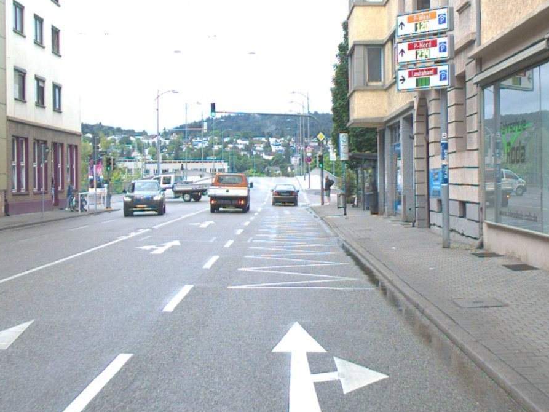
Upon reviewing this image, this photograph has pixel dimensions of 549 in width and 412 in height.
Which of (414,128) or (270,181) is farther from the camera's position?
(270,181)

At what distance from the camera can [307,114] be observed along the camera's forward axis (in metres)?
63.6

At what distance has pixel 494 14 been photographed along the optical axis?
62.7ft

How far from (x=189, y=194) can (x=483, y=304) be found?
62.0m

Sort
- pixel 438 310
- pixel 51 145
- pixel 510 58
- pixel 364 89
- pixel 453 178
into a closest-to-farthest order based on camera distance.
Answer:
pixel 438 310, pixel 510 58, pixel 453 178, pixel 364 89, pixel 51 145

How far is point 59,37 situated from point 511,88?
137ft

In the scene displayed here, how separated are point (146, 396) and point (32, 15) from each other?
152 ft

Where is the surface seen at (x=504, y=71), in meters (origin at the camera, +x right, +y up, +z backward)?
(4.01, 2.24, -17.12)

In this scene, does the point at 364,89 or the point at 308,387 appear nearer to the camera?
the point at 308,387

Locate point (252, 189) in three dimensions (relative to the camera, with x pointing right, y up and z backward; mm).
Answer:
(-1153, 829, -52043)

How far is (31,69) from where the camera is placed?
167 feet

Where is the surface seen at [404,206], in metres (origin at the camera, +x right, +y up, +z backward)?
(4.42, 0.00, -33.52)

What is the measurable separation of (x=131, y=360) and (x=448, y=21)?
1541cm

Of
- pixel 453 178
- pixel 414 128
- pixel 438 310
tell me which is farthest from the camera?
pixel 414 128

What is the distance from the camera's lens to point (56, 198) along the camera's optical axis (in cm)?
5710

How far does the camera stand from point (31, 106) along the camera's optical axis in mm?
50752

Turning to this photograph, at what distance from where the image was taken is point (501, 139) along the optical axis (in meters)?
21.0

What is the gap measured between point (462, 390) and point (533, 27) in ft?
29.8

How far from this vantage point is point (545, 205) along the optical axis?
50.5 ft

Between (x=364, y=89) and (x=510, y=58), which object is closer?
(x=510, y=58)

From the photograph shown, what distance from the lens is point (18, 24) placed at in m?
48.9

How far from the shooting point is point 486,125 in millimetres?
19695

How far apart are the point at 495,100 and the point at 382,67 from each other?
20.8 m
